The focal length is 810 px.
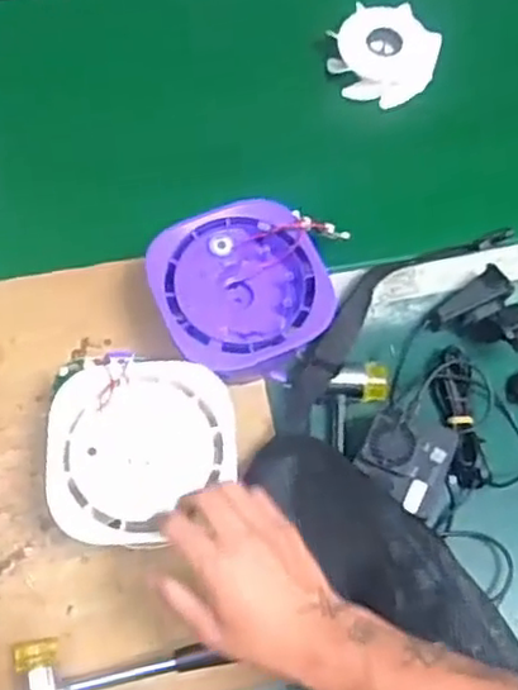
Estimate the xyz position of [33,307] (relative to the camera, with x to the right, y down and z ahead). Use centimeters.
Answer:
(-20.9, -3.5, 74.1)

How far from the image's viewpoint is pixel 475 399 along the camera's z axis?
2.378 feet

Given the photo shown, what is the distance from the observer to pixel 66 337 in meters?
0.737

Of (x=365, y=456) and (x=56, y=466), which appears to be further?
(x=365, y=456)

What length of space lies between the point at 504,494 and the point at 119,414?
34.0cm

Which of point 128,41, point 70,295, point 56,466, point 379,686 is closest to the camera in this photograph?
point 379,686

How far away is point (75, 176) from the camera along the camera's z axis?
3.354 feet

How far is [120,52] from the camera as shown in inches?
37.88

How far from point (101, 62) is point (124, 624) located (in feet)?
2.143

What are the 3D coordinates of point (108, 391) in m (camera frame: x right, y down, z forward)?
(-0.117, 0.036, 0.624)

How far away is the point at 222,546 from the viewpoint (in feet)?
1.574

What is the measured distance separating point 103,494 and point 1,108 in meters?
0.575

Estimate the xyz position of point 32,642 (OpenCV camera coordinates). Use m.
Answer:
(-0.178, 0.234, 0.626)

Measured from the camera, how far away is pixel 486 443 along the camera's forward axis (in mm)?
715

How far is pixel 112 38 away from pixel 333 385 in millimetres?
521

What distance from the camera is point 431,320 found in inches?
30.18

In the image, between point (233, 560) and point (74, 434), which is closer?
point (233, 560)

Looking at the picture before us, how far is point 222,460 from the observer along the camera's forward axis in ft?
1.998

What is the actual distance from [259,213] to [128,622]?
35.7cm

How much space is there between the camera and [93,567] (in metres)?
0.665

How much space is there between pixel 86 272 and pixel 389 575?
378mm

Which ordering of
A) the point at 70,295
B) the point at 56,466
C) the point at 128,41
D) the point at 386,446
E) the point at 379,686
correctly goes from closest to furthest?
the point at 379,686, the point at 56,466, the point at 386,446, the point at 70,295, the point at 128,41

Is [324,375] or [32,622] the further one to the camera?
[324,375]
